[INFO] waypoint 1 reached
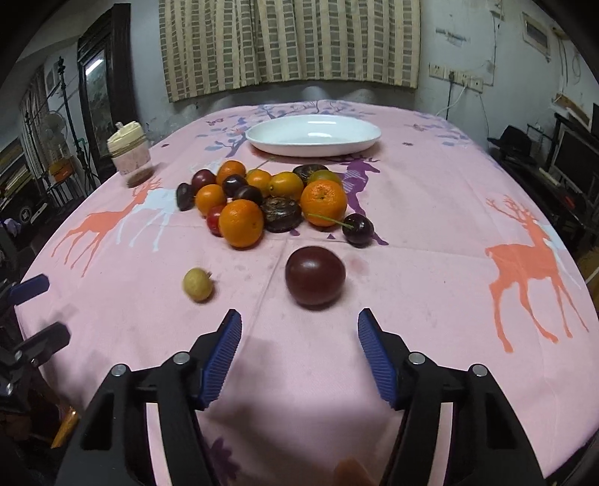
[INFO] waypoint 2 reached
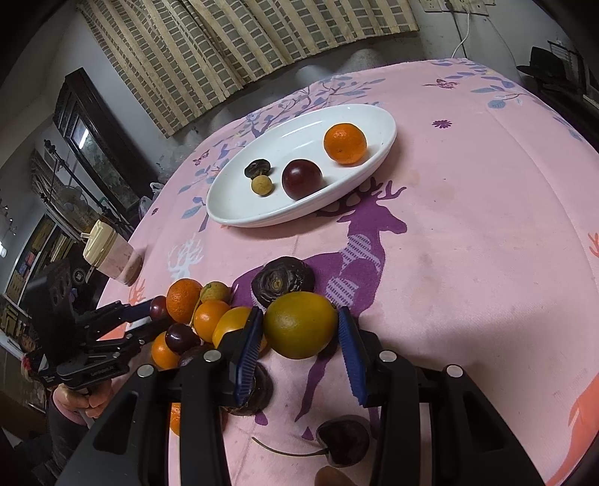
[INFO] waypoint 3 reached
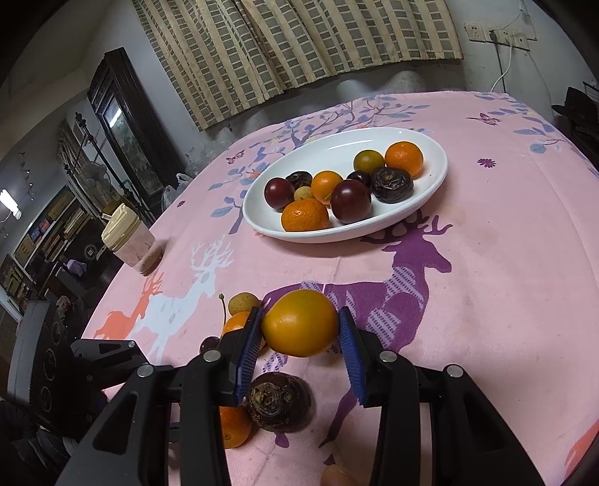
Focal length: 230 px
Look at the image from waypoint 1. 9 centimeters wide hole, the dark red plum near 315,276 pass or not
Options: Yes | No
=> Yes
